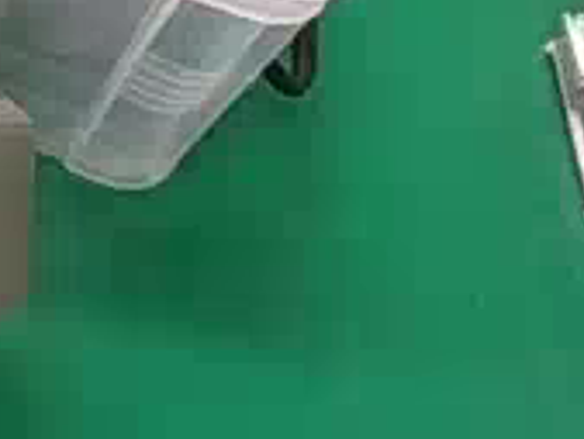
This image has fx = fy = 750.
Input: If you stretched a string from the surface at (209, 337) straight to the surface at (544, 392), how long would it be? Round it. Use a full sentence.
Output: The surface at (209, 337) and the surface at (544, 392) sit about 20 cm from each other.
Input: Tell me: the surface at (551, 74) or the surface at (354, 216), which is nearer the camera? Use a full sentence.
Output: When the surface at (551, 74) and the surface at (354, 216) are compared by distance to the camera, the closer is the surface at (354, 216).
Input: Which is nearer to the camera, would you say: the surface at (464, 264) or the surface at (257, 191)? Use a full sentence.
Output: Between the surface at (464, 264) and the surface at (257, 191), the one that comes first in depth is the surface at (257, 191).
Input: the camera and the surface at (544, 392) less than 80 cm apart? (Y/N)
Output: Y
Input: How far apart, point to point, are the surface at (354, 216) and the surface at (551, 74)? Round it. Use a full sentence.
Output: distance from the surface at (354, 216) to the surface at (551, 74) is roughly 28 cm
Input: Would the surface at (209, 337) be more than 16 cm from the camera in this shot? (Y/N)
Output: Y
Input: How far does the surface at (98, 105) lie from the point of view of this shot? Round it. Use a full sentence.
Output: The surface at (98, 105) appears at a camera distance of 28 cm.
